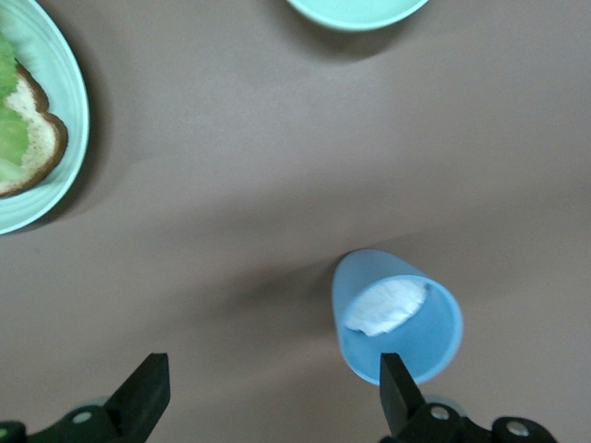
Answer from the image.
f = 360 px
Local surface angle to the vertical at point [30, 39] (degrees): 84
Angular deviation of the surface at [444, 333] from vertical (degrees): 2
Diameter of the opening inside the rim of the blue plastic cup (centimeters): 7
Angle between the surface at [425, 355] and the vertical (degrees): 2
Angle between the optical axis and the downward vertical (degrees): 12
